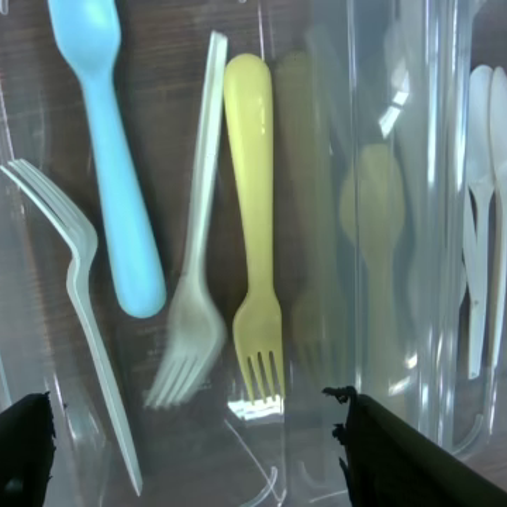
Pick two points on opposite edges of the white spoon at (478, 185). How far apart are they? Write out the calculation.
Physical span ≈ 17.3 cm
Opposite edges: (475, 378), (481, 67)
Span in the image = √((481 - 475)² + (378 - 67)²) = 311 px
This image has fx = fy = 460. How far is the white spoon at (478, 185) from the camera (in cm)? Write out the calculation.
Distance = focal length × physical span / span in the image = 460 × 17.3 / 311 = 25.6 cm
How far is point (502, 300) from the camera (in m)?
0.26
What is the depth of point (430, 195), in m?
0.24
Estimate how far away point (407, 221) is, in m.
0.24
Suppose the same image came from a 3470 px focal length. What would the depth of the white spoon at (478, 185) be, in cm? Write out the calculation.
Distance = focal length × physical span / span in the image = 3470 × 17.3 / 311 = 193.0 cm
